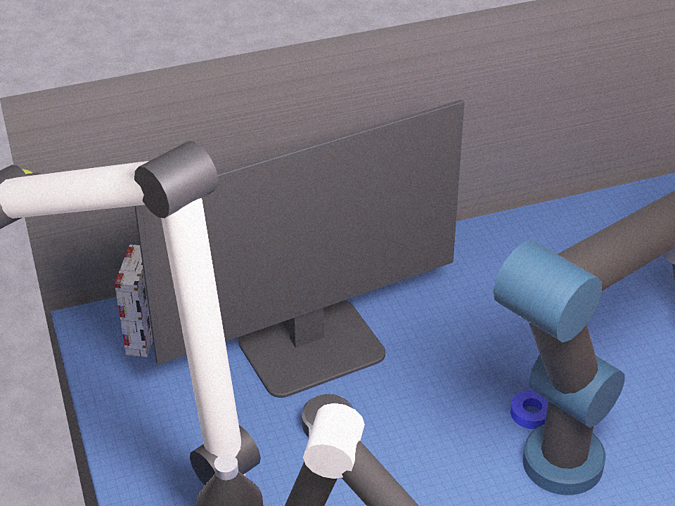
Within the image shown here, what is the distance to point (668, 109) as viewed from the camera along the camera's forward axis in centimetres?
256.3

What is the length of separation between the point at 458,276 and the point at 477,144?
9.95 inches

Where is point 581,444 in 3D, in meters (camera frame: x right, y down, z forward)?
(0.370, 0.291, 2.001)

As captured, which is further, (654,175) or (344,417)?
(654,175)

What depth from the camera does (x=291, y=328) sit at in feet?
7.407

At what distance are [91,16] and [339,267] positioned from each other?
3.033 metres

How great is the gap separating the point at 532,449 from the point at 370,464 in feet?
2.117

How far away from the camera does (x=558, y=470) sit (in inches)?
79.95

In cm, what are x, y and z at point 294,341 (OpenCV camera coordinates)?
(-7.3, 15.3, 226.3)

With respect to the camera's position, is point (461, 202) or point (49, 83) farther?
point (49, 83)

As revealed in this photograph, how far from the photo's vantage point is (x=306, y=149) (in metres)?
1.994

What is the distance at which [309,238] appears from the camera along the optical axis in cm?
211.0

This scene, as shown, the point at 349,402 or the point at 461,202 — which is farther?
the point at 461,202

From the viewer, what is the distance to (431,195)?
7.152 ft

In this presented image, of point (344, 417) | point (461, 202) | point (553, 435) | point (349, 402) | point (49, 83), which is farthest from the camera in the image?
point (49, 83)

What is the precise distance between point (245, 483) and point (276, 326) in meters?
0.618

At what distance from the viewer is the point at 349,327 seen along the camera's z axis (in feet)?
7.569

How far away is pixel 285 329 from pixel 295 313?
108mm

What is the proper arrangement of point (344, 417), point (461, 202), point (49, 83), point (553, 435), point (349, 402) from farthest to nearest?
point (49, 83), point (461, 202), point (349, 402), point (553, 435), point (344, 417)

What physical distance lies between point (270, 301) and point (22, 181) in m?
0.548

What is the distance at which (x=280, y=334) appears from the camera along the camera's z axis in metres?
2.293

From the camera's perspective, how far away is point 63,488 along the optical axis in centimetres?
324.5

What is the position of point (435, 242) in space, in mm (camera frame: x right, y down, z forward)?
(168, -19, 2255)
